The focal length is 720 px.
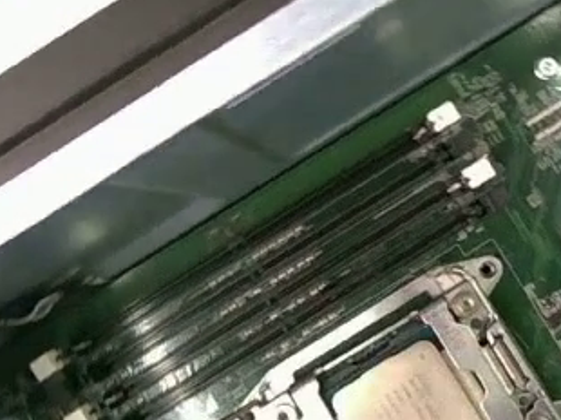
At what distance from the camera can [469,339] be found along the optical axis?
0.737 ft

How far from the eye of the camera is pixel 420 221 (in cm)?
23.3

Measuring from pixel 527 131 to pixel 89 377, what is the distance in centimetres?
16.3

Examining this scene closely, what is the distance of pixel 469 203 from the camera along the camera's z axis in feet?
0.733

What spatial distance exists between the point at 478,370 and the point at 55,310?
0.456ft

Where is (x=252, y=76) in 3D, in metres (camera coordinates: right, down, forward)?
(-0.003, -0.017, 0.092)

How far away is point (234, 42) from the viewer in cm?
9.2

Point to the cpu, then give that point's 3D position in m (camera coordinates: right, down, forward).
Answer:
[411, 410], at (0.042, 0.064, 0.226)

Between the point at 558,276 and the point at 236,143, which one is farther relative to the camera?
the point at 558,276

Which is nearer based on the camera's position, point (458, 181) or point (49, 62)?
point (49, 62)

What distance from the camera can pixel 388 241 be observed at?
0.235m

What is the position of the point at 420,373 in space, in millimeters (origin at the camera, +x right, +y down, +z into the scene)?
(45, 52, 226)

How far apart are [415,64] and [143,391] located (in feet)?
0.454

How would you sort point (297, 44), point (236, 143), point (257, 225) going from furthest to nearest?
point (257, 225)
point (236, 143)
point (297, 44)

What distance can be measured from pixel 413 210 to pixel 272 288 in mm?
53

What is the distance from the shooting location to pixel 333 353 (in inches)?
9.29

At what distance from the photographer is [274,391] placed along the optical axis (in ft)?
0.785

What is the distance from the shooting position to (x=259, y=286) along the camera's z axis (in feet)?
0.791
